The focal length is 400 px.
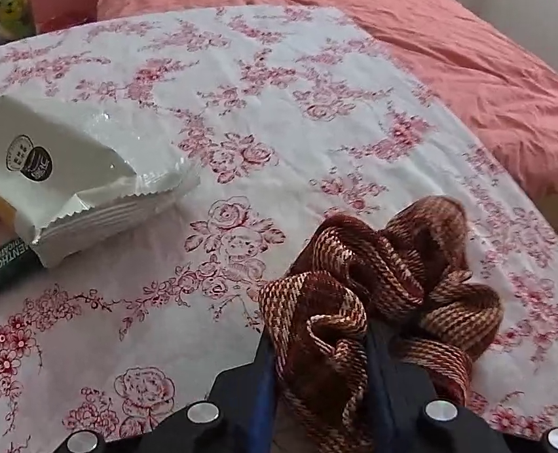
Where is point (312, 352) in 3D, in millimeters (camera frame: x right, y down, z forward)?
(8, 34, 104)

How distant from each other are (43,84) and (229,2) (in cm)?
100.0

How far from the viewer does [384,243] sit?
12.6 cm

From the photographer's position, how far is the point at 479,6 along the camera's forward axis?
2.540 meters

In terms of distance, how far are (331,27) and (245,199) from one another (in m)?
0.237

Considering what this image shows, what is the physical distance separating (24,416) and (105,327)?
1.82 inches

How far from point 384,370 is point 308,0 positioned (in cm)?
133.7

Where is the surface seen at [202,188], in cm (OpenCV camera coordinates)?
(-3.5, -1.8, 18.4)

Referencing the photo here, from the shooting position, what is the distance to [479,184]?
205 millimetres

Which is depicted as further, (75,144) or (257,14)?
(257,14)

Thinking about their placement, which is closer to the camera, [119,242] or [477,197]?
[119,242]

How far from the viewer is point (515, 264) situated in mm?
170

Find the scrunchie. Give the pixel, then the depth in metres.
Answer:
(391, 281), 0.123 metres

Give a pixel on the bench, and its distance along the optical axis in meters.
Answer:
[260, 85], 0.251 meters

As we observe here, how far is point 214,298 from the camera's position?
0.147 meters

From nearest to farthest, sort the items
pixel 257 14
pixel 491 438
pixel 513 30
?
pixel 491 438
pixel 257 14
pixel 513 30

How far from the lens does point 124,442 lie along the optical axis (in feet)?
0.239

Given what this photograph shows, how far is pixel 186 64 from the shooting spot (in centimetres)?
26.6

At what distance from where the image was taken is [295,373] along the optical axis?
10.6 cm

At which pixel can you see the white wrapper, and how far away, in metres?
[64,170], 0.140 metres
